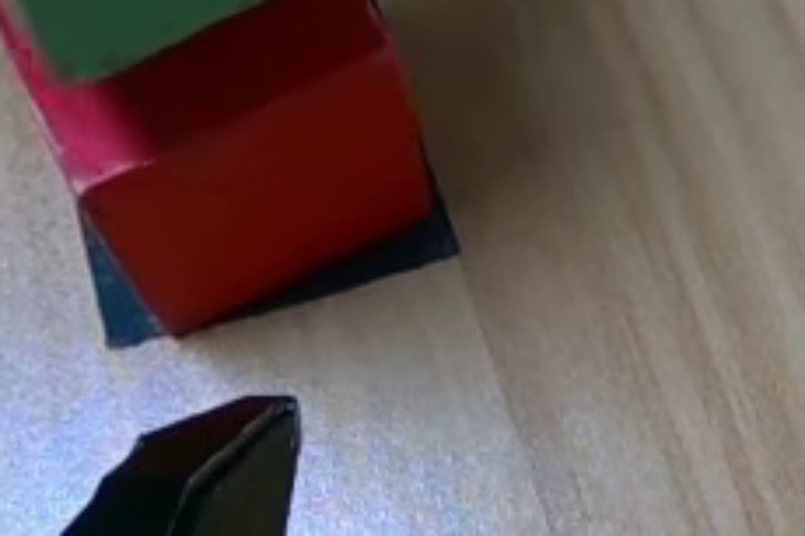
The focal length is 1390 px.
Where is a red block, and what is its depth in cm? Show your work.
Position in the image: (243, 155)
Endpoints: (56, 158), (386, 31)
Apparent span = sqrt((386 - 56)^2 + (158 - 31)^2) = 354 px
Actual span ≈ 3.8 cm
Distance = focal length * actual span / apparent span = 1390 * 3.8 / 354 = 14.9 cm
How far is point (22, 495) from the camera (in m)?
0.177
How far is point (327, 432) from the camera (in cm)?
18.0
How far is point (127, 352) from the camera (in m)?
0.184
